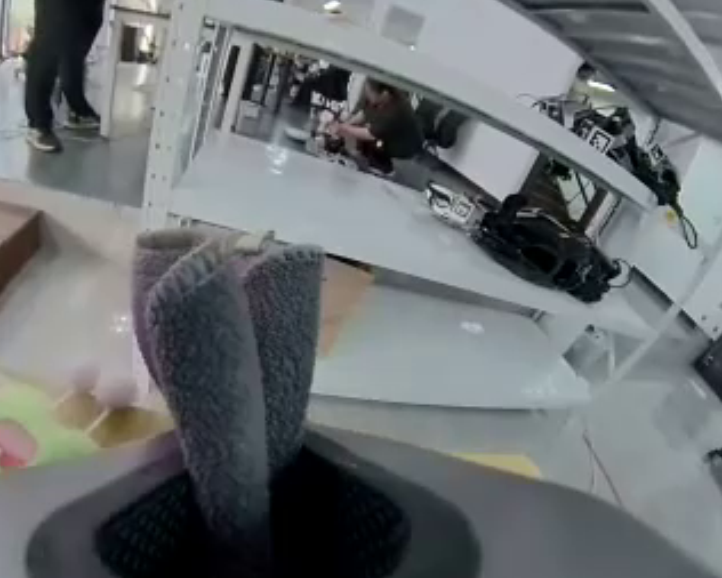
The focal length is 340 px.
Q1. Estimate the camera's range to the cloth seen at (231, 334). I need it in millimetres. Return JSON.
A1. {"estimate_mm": 67}

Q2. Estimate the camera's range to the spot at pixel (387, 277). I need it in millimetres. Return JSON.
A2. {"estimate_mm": 1692}

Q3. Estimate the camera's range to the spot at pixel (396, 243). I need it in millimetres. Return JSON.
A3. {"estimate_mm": 826}

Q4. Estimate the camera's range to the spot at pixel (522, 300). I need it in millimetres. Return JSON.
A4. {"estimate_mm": 991}

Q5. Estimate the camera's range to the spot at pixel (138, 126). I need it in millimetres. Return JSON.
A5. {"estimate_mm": 1774}

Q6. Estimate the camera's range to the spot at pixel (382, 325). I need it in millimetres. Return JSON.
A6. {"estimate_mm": 1383}

